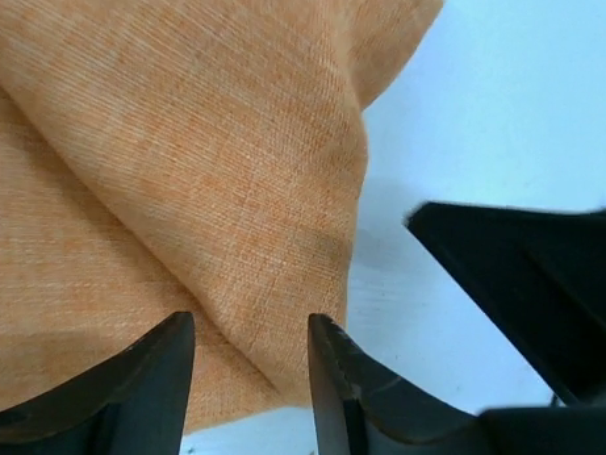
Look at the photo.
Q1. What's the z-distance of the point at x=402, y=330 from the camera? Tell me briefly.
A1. The distance from the camera to the point at x=402, y=330 is 12.1 inches.

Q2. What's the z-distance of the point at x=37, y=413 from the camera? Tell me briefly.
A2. The distance from the camera to the point at x=37, y=413 is 2.9 inches.

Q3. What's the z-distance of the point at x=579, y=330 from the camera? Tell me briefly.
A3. The distance from the camera to the point at x=579, y=330 is 6.6 inches.

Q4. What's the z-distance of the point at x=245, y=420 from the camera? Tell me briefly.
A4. The distance from the camera to the point at x=245, y=420 is 9.3 inches.

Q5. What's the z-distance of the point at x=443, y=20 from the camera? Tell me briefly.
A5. The distance from the camera to the point at x=443, y=20 is 13.9 inches.

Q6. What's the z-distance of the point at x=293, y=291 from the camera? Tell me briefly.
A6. The distance from the camera to the point at x=293, y=291 is 8.4 inches.

